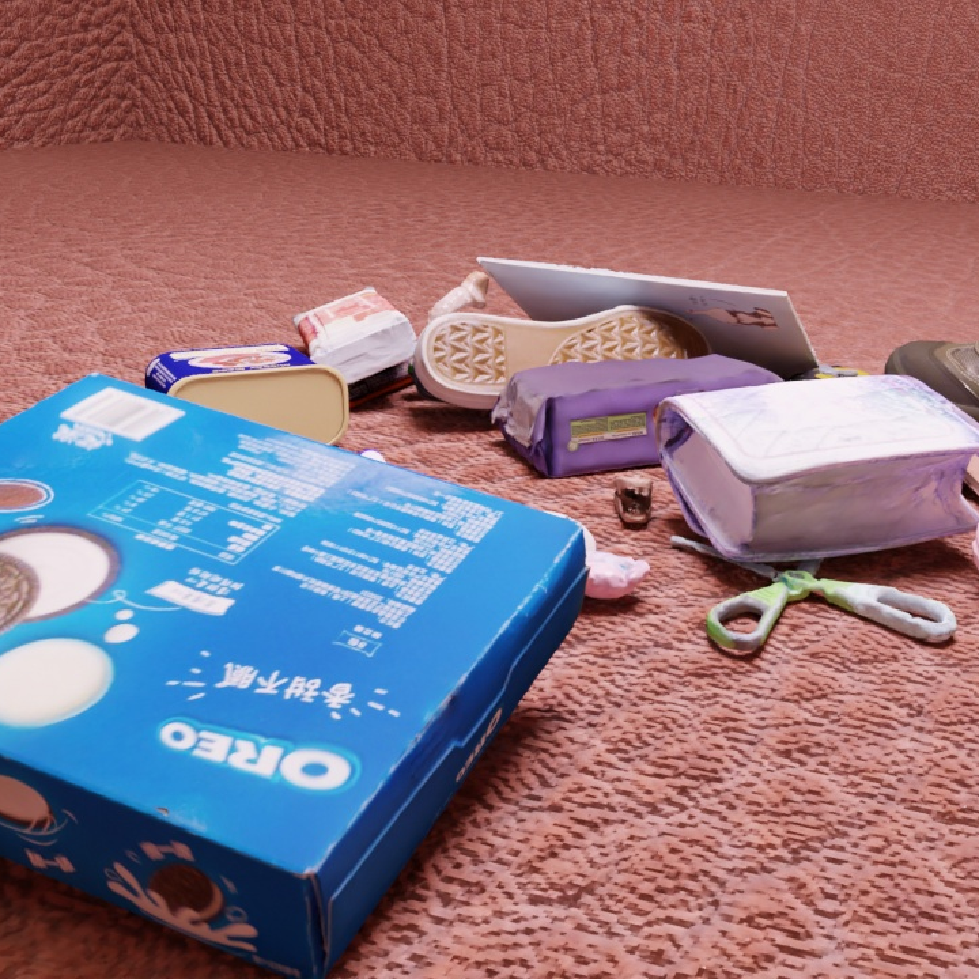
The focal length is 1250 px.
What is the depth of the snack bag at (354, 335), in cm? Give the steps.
Edges: (308, 356), (407, 317)
True size parallel to the image plane ≈ 8.4 cm
Size in pixels = √((407 − 308)² + (356 − 317)²) = 106 px
Depth = focal length × true size / size in pixels = 1250 × 8.4 / 106 = 99.1 cm
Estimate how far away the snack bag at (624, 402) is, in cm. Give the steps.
Edges: (492, 416), (782, 379)
True size parallel to the image plane ≈ 20.0 cm
Size in pixels = √((782 − 492)² + (416 − 379)²) = 292 px
Depth = focal length × true size / size in pixels = 1250 × 20.0 / 292 = 85.6 cm
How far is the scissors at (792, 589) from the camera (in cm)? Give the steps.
Edges: (670, 538), (956, 627)
True size parallel to the image plane ≈ 15.2 cm
Size in pixels = √((956 − 670)² + (627 − 538)²) = 300 px
Depth = focal length × true size / size in pixels = 1250 × 15.2 / 300 = 63.3 cm
